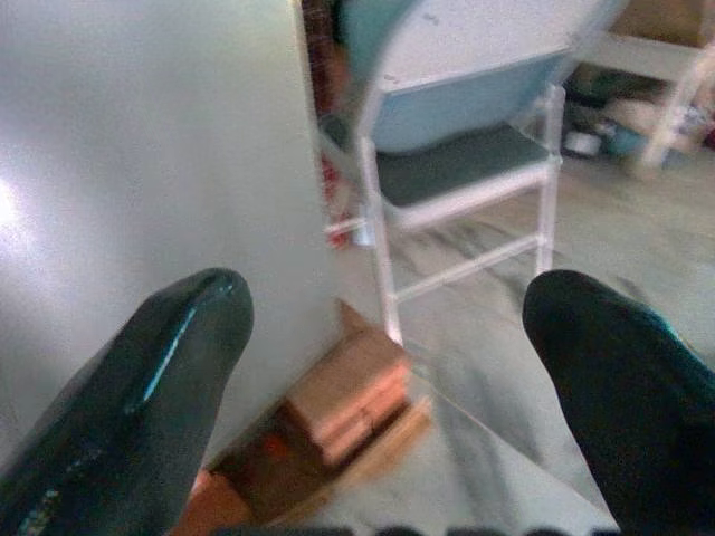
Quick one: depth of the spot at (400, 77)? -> 62.9 cm
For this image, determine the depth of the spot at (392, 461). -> 83.1 cm
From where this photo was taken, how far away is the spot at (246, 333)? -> 10.3 cm
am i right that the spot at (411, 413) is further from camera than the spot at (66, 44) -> Yes
